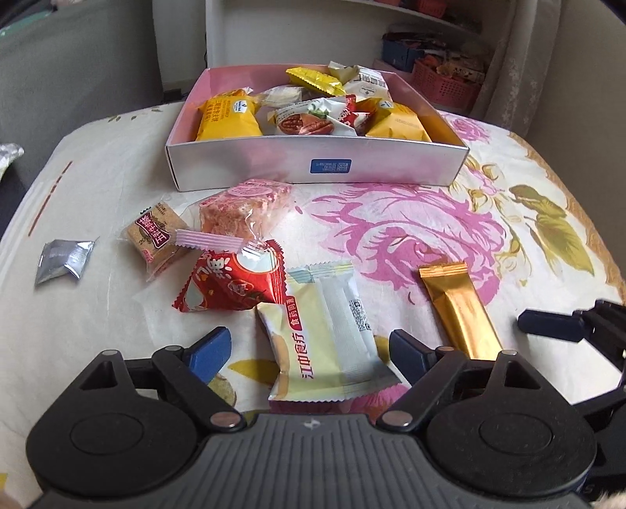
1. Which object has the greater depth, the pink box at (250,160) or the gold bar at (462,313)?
The pink box
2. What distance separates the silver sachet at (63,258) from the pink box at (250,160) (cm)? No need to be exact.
About 16 centimetres
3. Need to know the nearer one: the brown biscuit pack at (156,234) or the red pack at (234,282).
The red pack
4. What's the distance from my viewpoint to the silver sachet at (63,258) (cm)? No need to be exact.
About 15 centimetres
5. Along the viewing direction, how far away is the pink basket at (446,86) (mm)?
About 735 millimetres
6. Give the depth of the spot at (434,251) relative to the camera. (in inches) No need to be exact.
About 8 inches
